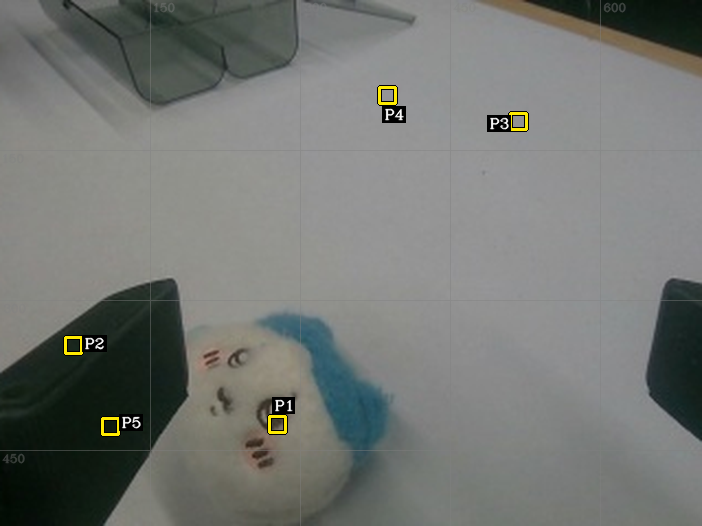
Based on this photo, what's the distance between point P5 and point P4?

~29.4 centimeters

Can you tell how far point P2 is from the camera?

~6.8 centimeters

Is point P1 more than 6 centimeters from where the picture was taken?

yes

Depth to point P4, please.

~32.1 centimeters

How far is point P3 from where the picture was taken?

~29.7 centimeters

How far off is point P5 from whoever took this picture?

~6.8 centimeters

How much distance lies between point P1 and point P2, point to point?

~6.6 centimeters

